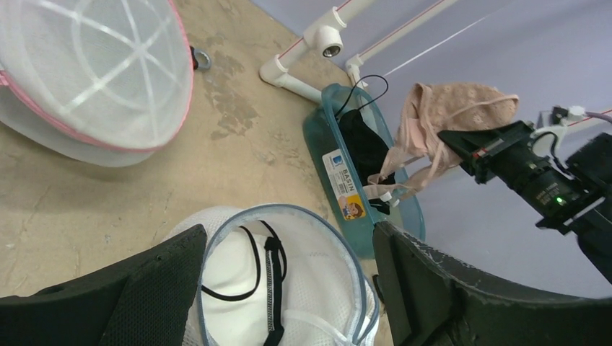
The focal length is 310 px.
Of the laundry bag at <96, 64> and the label at <336, 169>, the one the claw is nearest to is the laundry bag.
